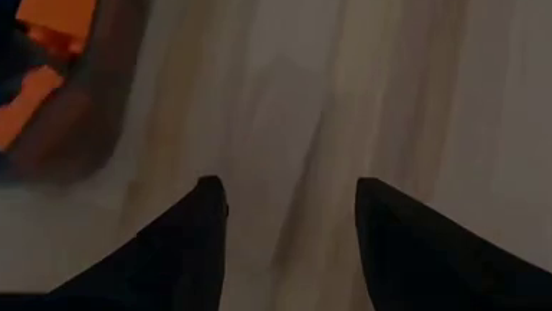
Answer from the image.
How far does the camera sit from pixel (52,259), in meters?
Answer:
About 0.179 m from the camera.
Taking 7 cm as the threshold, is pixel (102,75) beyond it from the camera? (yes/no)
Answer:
yes
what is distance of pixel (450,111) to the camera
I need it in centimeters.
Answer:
18.8 cm, roughly.
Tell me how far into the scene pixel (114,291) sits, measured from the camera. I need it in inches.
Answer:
Maybe 2.3 in.
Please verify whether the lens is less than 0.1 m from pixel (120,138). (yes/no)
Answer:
no
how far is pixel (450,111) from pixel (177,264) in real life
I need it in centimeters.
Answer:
Best guess: 15.1 cm.
